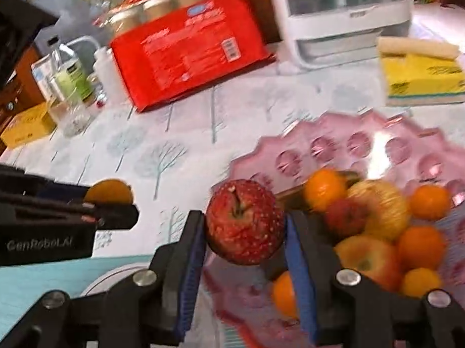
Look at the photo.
Prompt: Compared with the orange seen at (x=326, y=186), is the red apple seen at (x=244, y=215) on the right or the left in the picture?
Response: left

Prompt: With the gripper camera view in mind, would the red apple be wider than 7 centimetres? Return a boolean.
Response: False

Prompt: The orange seen at (x=326, y=186) doesn't move, so does the red apple have to travel farther from the camera or closer to the camera to get to it?
Response: farther

